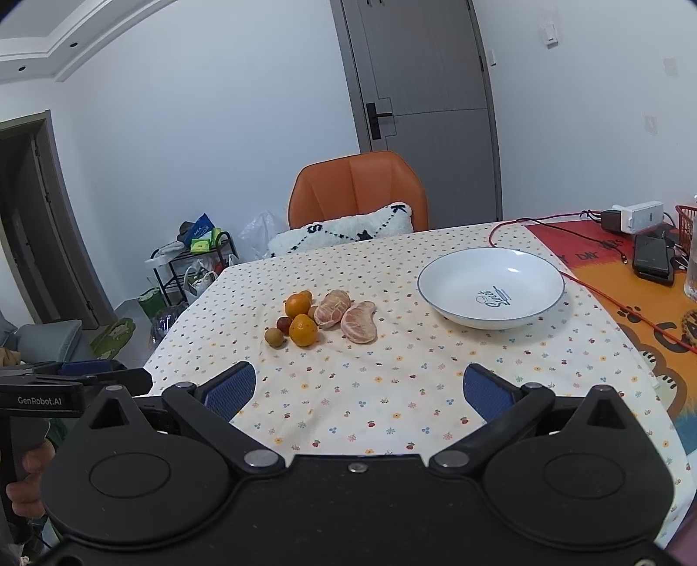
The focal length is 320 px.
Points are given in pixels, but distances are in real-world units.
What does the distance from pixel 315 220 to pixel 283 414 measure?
2.805ft

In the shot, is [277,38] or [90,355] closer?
[90,355]

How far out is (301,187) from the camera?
1.075m

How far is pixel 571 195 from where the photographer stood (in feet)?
3.631

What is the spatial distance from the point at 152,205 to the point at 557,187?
2.596 metres

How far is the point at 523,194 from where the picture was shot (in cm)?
160.0

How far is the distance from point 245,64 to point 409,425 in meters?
2.177

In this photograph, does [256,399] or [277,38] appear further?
[277,38]

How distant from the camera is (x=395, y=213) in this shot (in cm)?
104.2

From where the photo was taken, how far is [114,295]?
93.27 inches

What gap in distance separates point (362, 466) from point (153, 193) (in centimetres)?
258.8

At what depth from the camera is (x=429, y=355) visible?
1.168ft

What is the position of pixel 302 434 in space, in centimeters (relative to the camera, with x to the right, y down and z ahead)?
(-5.4, 14.4, 29.2)

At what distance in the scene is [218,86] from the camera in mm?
1679

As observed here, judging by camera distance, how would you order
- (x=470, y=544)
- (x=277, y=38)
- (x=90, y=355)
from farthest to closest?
(x=277, y=38) → (x=90, y=355) → (x=470, y=544)

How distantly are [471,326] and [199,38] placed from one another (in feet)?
7.772

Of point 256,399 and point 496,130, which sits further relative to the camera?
point 496,130

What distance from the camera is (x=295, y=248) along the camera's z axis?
99.8 cm

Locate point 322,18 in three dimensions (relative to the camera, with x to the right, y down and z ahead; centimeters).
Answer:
(-21.5, -165.3, 147.4)

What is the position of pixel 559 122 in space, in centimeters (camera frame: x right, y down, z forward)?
(84.3, -69.1, 103.2)

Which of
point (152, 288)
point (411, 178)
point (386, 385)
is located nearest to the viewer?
point (386, 385)

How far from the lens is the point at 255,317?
513 mm

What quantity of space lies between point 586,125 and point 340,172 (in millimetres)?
951
